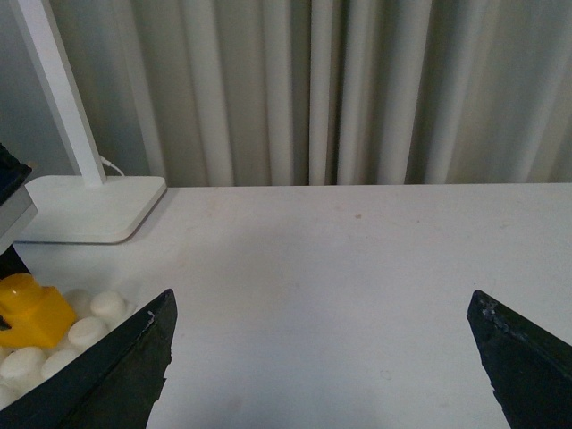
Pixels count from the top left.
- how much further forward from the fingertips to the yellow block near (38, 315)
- It's 10.7cm.
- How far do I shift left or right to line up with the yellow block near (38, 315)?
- My estimate is 18.5cm to the left.
